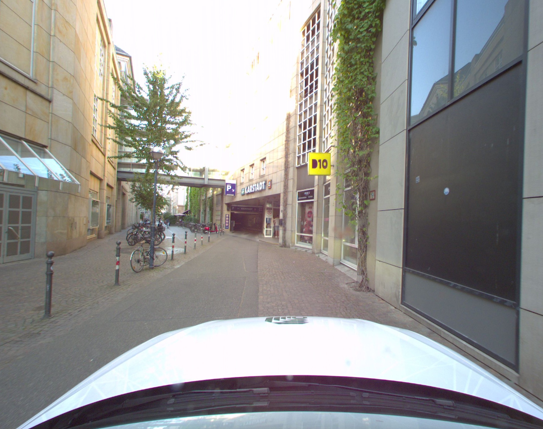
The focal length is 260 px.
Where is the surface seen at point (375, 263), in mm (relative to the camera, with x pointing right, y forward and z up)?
(2191, 5248, -1013)

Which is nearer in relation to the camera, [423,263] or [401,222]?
[423,263]

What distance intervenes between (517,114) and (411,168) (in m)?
1.82

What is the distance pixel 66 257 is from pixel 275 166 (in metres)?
11.6

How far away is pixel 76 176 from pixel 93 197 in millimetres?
5611

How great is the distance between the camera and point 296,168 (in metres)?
14.9

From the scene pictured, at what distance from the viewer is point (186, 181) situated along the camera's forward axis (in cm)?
2506

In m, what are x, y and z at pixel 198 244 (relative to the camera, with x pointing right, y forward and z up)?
(-4.47, 16.19, -1.88)

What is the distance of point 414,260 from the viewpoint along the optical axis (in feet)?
13.1

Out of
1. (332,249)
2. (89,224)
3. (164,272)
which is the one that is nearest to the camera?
(164,272)

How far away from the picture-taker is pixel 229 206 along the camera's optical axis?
28.8 metres

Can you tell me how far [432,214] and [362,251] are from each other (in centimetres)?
269

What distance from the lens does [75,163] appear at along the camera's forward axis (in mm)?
11166

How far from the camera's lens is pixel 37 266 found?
26.2 feet

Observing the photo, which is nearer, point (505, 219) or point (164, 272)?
point (505, 219)

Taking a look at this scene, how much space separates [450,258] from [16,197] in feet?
38.6

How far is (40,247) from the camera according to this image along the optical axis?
30.6ft

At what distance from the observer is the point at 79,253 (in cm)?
1083

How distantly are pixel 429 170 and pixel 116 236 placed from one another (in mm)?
22312

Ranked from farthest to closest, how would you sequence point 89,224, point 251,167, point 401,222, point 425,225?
point 251,167 → point 89,224 → point 401,222 → point 425,225

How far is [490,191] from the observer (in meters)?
2.65

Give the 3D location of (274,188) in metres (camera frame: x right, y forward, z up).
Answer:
(0.25, 16.98, 1.66)
